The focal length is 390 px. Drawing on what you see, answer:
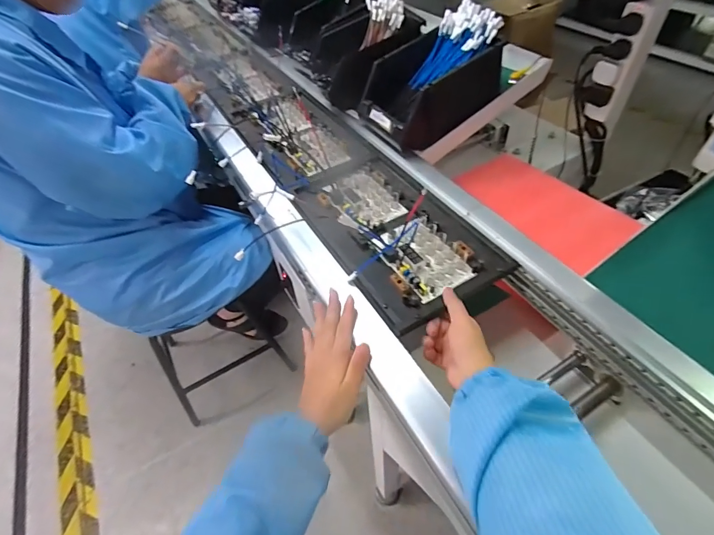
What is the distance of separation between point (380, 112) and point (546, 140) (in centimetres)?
43.3

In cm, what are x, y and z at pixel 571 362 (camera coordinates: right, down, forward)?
(28.1, 12.5, 50.7)

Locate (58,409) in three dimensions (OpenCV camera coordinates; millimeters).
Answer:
(-949, 454, 1228)

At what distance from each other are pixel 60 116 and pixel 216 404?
3.148 ft

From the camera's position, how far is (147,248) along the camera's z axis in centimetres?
75.3

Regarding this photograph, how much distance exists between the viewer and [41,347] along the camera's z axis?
137.1cm

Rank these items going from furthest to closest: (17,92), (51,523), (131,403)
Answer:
1. (131,403)
2. (51,523)
3. (17,92)

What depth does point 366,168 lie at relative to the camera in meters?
0.670

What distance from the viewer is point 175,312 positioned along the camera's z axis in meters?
0.823

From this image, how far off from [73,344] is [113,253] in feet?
3.010

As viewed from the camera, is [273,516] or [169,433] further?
[169,433]

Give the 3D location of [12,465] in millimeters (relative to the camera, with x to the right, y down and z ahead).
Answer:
(-1019, 584, 1140)

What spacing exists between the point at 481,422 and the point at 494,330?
315 millimetres

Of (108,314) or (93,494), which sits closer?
(108,314)

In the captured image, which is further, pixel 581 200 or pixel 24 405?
pixel 24 405

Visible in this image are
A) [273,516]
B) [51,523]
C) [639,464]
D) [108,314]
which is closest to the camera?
[273,516]

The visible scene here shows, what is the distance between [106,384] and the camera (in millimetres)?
1290

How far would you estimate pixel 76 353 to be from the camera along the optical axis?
1.373 metres

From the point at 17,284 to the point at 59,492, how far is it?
89.9 cm

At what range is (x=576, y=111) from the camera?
82.8 centimetres

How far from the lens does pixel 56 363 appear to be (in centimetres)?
133.6

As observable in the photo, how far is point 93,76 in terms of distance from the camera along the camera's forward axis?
0.706 meters

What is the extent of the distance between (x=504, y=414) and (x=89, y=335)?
5.089 ft
